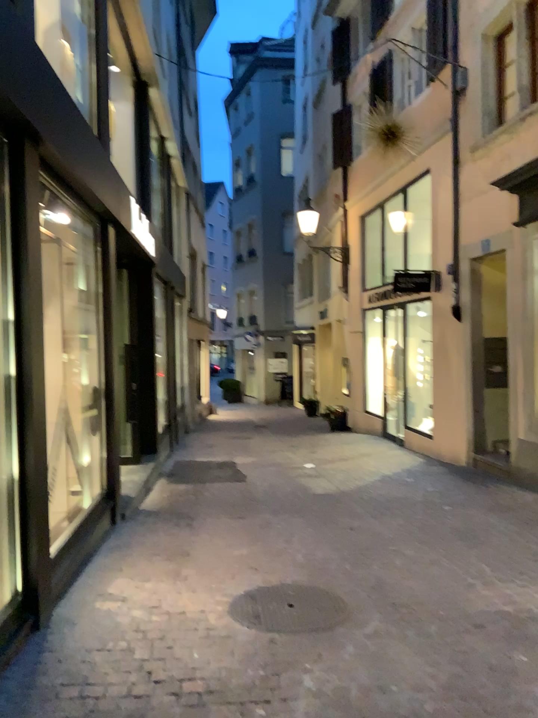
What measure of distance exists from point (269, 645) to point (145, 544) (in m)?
1.81

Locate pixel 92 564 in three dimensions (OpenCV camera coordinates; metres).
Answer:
(-1.17, 1.42, 3.99)

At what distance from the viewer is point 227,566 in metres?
4.04

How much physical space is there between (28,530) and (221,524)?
2.15 metres

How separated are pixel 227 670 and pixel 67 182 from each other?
295 cm

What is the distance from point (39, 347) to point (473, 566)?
10.1 ft

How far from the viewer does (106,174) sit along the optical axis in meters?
3.96

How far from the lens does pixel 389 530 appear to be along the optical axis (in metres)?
4.71

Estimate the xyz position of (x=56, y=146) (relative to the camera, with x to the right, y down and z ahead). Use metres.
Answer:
(-1.16, -1.13, 3.27)

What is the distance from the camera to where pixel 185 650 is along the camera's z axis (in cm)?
283

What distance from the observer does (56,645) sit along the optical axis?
112 inches

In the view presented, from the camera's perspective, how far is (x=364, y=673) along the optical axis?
261cm

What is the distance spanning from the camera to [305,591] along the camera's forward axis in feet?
11.4

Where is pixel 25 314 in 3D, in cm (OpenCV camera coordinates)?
(-122, -19, 299)

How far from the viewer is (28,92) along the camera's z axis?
2689 millimetres

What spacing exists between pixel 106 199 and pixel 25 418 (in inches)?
67.6

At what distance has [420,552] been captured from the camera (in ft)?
13.9
